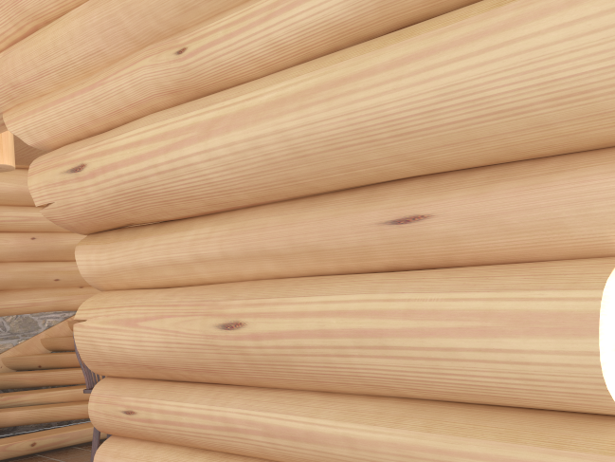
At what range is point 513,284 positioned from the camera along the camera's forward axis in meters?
2.53

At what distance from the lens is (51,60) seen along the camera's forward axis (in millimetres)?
4600

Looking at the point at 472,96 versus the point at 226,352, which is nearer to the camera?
the point at 472,96

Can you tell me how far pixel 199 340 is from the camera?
3.54 metres

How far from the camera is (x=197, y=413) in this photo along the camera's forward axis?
3623mm

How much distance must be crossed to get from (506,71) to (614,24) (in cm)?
33

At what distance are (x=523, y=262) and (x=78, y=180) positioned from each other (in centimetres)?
247

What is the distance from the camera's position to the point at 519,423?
100 inches

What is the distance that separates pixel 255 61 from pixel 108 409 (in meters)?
1.92

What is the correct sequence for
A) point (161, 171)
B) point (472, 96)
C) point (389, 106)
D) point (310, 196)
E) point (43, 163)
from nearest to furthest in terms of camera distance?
point (472, 96) < point (389, 106) < point (310, 196) < point (161, 171) < point (43, 163)

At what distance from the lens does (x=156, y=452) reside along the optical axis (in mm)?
3928

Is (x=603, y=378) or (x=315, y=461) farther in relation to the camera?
(x=315, y=461)

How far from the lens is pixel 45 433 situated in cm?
861

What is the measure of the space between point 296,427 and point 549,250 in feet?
3.91

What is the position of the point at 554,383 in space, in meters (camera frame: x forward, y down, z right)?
(2.38, 0.43, 0.69)

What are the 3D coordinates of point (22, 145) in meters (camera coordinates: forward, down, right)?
(7.77, -0.79, -2.66)

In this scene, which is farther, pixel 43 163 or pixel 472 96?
pixel 43 163

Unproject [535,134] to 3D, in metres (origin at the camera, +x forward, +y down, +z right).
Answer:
(2.50, -0.28, 0.66)

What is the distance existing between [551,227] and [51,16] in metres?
3.42

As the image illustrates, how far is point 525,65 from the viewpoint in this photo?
7.90 feet

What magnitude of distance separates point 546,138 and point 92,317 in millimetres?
2600

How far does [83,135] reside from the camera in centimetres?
458

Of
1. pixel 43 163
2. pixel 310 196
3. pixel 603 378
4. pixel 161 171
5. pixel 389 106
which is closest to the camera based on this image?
pixel 603 378
